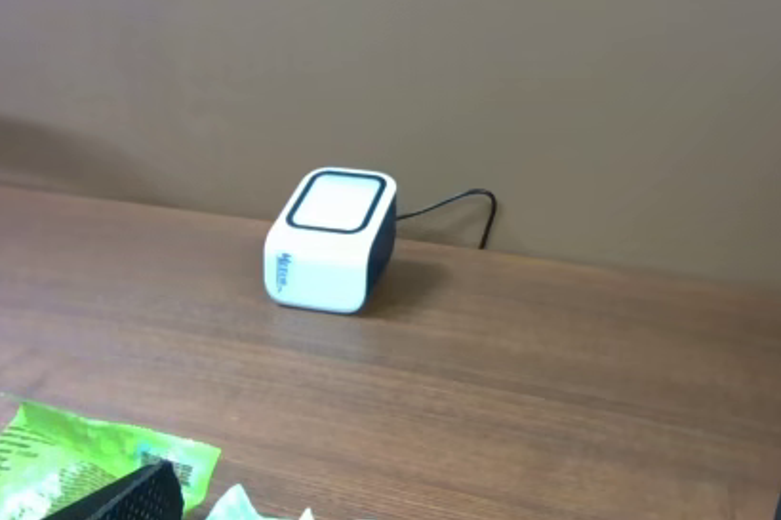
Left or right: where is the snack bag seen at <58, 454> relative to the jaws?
For the snack bag seen at <58, 454>, it's left.
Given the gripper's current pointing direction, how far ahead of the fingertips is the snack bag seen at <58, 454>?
About 16.9 cm, forward only.
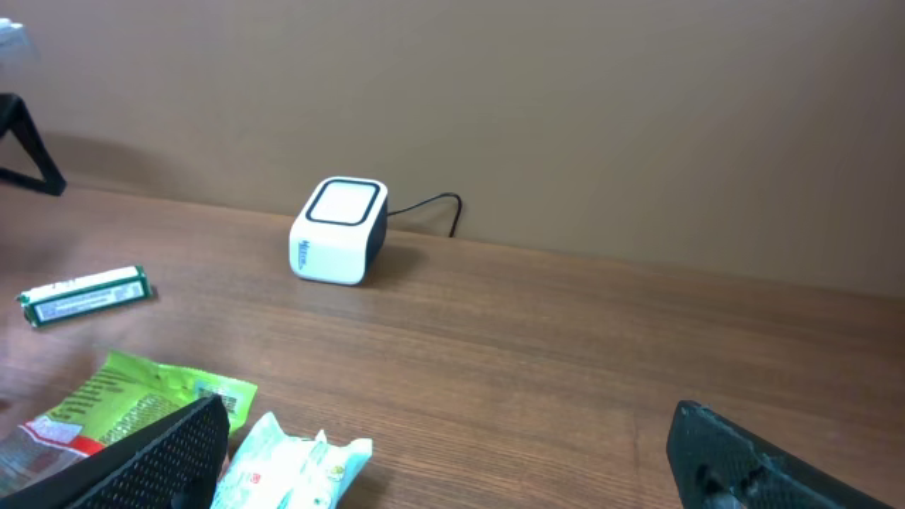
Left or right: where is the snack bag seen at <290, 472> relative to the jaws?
For the snack bag seen at <290, 472>, it's left.
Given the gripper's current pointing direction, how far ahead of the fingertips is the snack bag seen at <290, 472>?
About 10.9 cm, forward only.
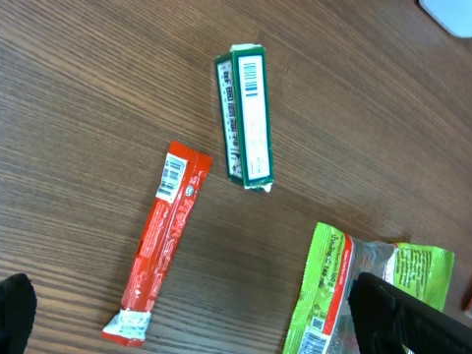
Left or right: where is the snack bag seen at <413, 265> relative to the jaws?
For the snack bag seen at <413, 265>, it's right.
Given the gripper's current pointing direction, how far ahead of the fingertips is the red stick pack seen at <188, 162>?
About 14.8 cm, forward only.
